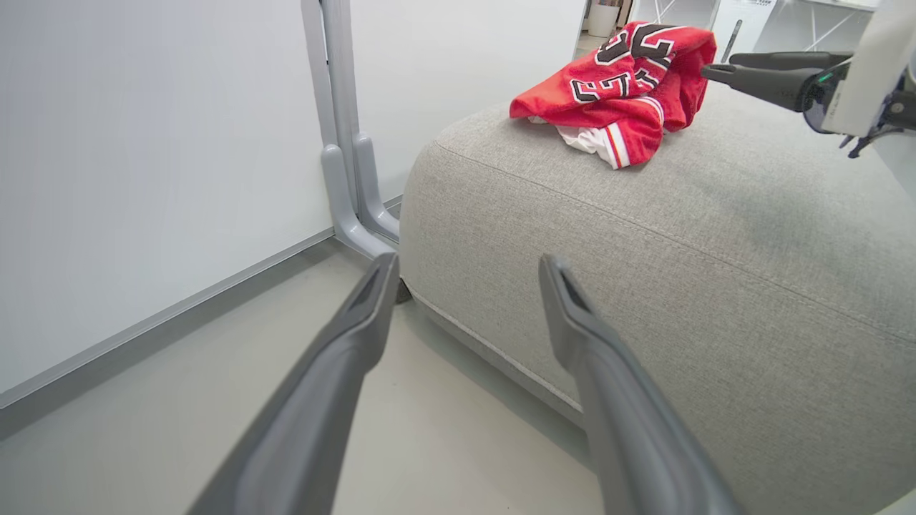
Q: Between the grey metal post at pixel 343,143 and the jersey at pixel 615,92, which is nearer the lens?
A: the jersey
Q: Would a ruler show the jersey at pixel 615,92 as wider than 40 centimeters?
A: no
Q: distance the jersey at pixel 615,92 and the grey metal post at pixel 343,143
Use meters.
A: 0.442 meters
